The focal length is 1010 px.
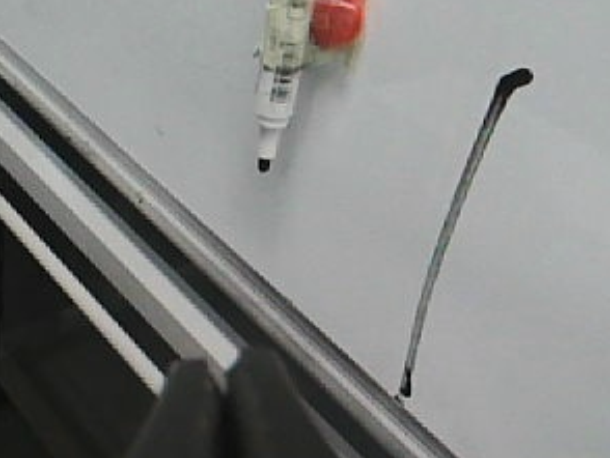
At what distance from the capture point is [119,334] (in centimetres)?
52.6

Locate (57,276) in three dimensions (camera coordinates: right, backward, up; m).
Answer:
(-0.138, -0.560, -0.027)

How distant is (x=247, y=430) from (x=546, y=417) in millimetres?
252

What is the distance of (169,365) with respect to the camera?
0.494 metres

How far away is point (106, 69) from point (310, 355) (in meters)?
0.168

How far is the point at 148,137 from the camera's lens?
0.457 m

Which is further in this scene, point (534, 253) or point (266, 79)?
point (266, 79)

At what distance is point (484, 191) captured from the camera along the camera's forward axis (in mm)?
324

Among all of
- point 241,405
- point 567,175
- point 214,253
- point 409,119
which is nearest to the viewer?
point 241,405

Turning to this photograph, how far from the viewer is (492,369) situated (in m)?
0.342

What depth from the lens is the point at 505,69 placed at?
0.305 m

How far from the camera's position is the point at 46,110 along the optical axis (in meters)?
0.509

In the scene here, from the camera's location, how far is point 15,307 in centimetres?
65.1

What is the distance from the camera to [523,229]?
31.6cm

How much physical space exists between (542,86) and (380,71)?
0.063 m

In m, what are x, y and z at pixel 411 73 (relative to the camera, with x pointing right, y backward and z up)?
(0.035, -0.332, 0.051)

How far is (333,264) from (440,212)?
60 mm

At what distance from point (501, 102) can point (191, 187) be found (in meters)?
0.173

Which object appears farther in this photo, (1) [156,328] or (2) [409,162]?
(1) [156,328]

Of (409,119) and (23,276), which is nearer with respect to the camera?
(409,119)

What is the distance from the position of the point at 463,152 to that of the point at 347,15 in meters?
0.062

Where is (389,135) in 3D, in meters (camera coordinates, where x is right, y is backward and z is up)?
(0.029, -0.347, 0.032)

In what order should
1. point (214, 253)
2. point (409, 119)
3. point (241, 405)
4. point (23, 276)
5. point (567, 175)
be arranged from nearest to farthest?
point (241, 405), point (567, 175), point (409, 119), point (214, 253), point (23, 276)
